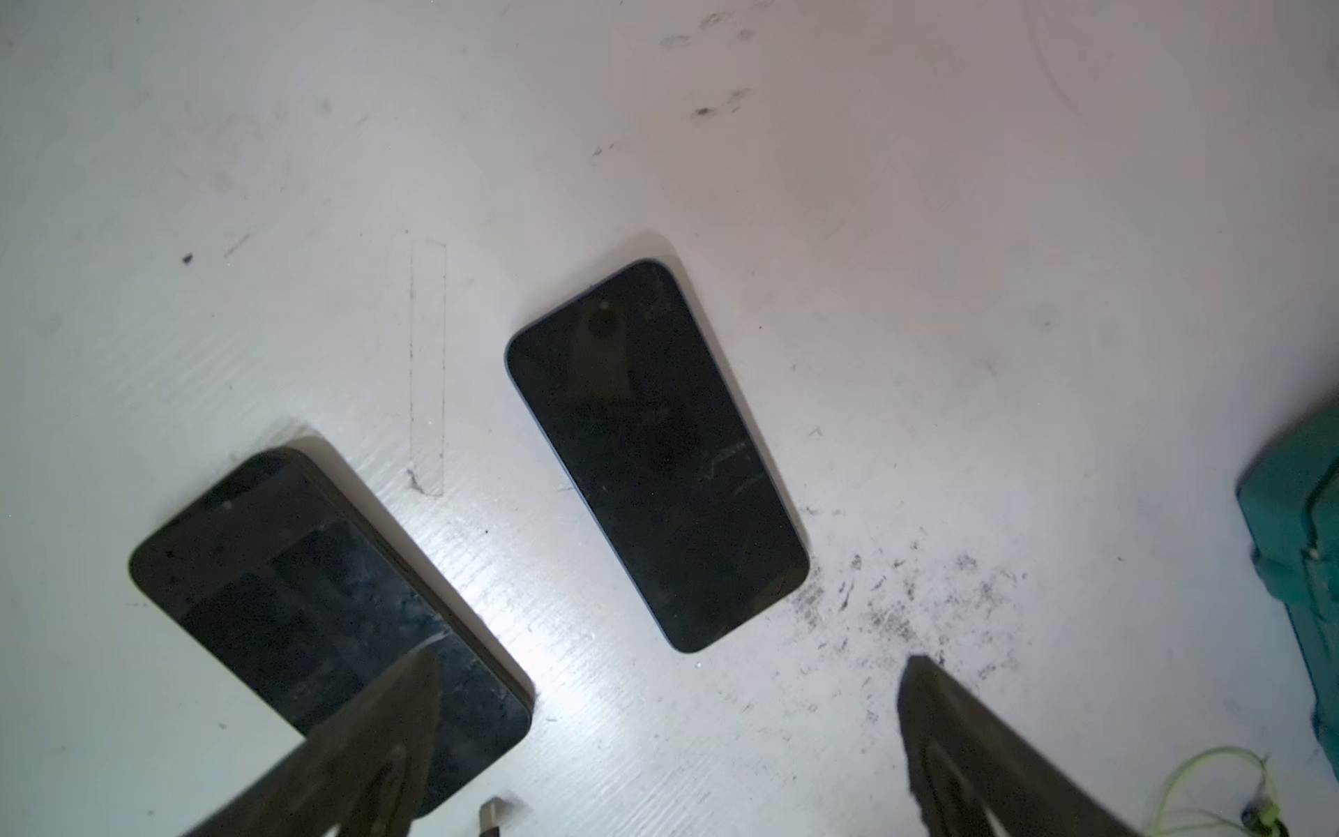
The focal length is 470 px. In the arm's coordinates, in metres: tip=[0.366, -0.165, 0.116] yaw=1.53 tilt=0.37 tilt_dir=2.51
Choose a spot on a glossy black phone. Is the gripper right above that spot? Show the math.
Glossy black phone: pixel (611, 367)
Spot straight below the gripper: (616, 508)
Error right in the image ~ -0.001 m
Error up in the image ~ 0.053 m
Image right, in the arm's axes = (cos(yaw), sin(yaw)) = (cos(1.53), sin(1.53)) = (0.041, 0.999)
Image up, in the arm's axes = (-sin(yaw), cos(yaw)) = (-0.999, 0.041)
Move = error right * image right + error up * image up = -0.001 * (0.041, 0.999) + 0.053 * (-0.999, 0.041) = (-0.053, 0.001) m
New position = tip + move = (0.366, -0.165) + (-0.053, 0.001) = (0.313, -0.164) m
Length of the move = sqrt((-0.053)**2 + 0.001**2) = 0.053 m
Lined up (within 0.02 m)? 0.053 >= 0.02, so no
